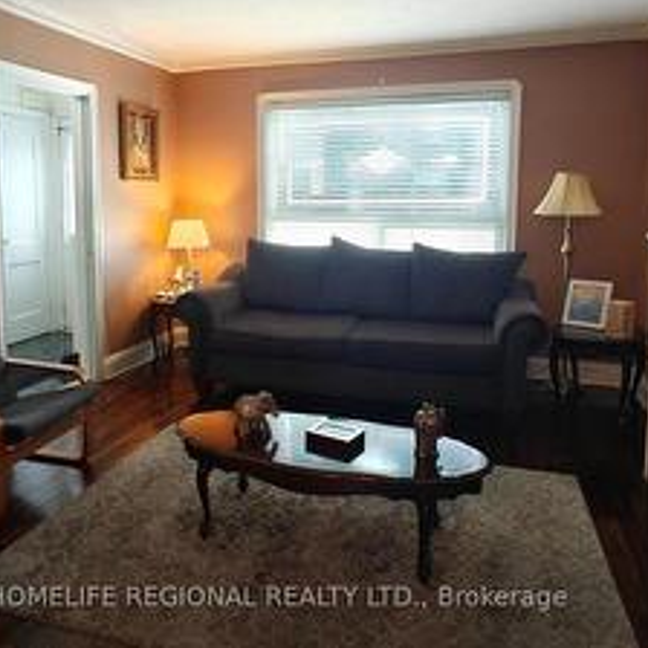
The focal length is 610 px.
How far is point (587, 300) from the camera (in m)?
3.646
